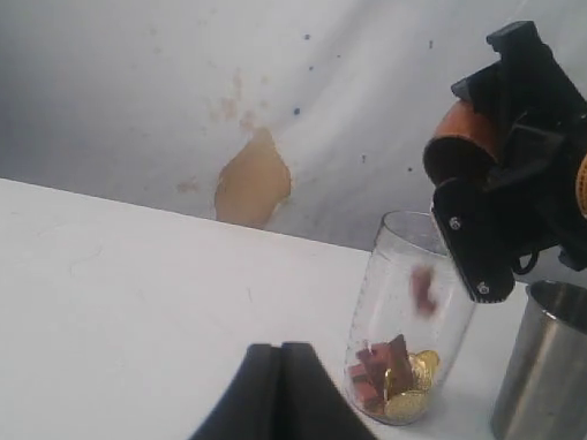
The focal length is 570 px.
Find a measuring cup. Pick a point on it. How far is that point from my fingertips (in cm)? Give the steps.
Where the fingertips would meet: pixel (278, 374), depth ≈ 12.0 cm
Measuring cup: pixel (405, 319), depth ≈ 39.8 cm
Ahead = object depth − fingertip depth = 39.8 − 12.0 = 27.8 cm
Right of the fingertips ≈ 9.3 cm
Down from the fingertips ≈ 3.6 cm
Distance = √(ahead² + right² + down²) = √(27.8² + 9.3² + 3.6²) = 29.5 cm
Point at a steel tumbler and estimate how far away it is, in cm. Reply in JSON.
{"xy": [563, 370], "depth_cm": 39.5}
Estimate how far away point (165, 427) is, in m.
0.39
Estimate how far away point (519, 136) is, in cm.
32.2
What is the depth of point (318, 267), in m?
0.69
